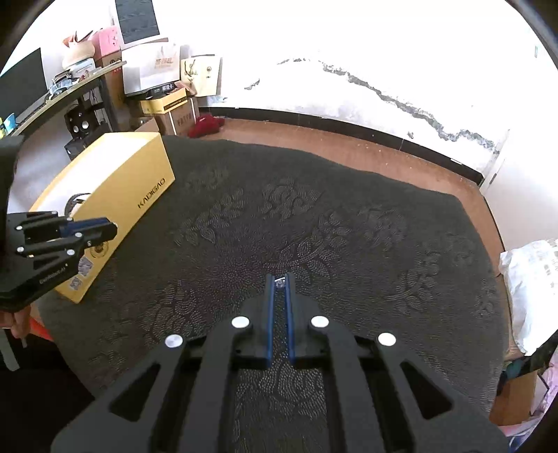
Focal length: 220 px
* **camera-to-surface at x=118, y=106 distance (millimeters):** 940
* **the box @ x=140, y=181 vs the surface at x=412, y=117 farther:** surface at x=412, y=117
* **the surface at x=279, y=380 camera depth (millimeters):** 184
* **Euclidean the surface at x=118, y=106–the box @ x=140, y=181 (millimeters):** 1293
